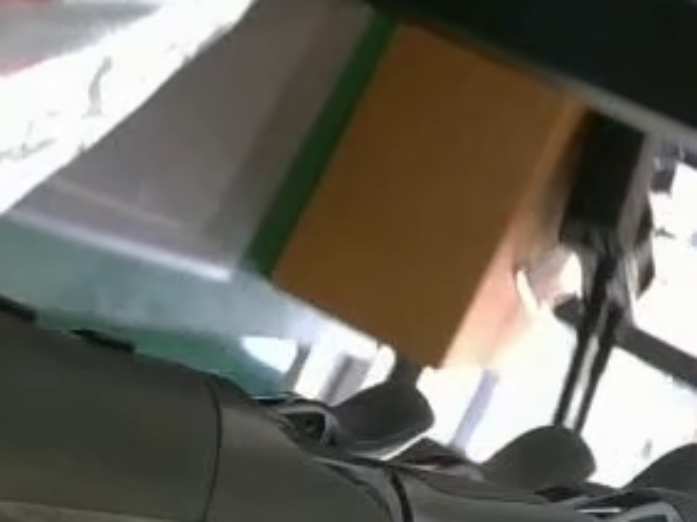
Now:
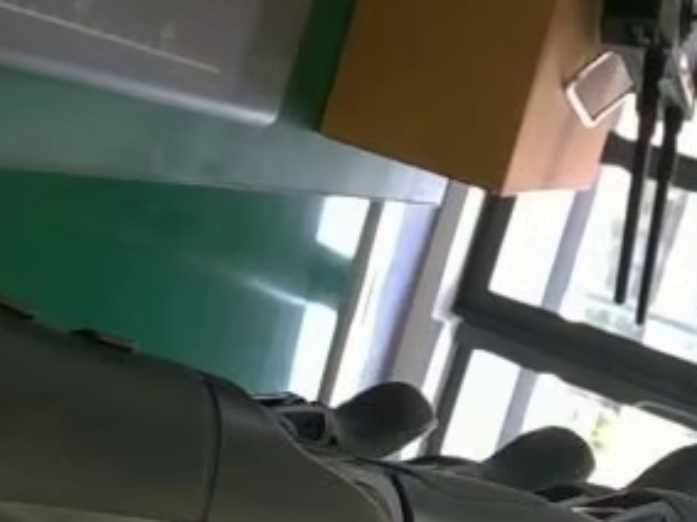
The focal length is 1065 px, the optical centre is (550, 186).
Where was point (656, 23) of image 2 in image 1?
[613, 232]
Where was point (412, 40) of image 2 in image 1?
[377, 210]
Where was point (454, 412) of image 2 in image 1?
out of view
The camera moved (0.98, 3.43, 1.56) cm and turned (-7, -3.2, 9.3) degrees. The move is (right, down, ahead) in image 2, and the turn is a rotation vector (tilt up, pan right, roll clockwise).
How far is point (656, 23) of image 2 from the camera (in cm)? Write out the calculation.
In image 1: (613, 232)
Lens distortion: small
Corrected for the turn = (613, 232) rotated by (7, 3.2, -9.3) degrees = (669, 86)
Parallax in y = 86 - 23 = 63 px
Pixels from centre = 86 - 186 = -100 px
Depth = (focal length * move down - pixels from centre * move ahead) / parallax = (1065 * 3.43 - (-100) * 1.56) / 63 = (3652.95 - (-156)) / 63 = 3808.95 / 63 = 60.5 cm
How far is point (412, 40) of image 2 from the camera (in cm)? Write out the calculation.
In image 1: (377, 210)
Lens distortion: small
Corrected for the turn = (377, 210) rotated by (7, 3.2, -9.3) degrees = (433, 103)
Parallax in y = 103 - 40 = 63 px
Pixels from centre = 103 - 186 = -83 px
Depth = (focal length * move down - pixels from centre * move ahead) / parallax = (1065 * 3.43 - (-83) * 1.56) / 63 = (3652.95 - (-129.48)) / 63 = 3782.43 / 63 = 60.0 cm
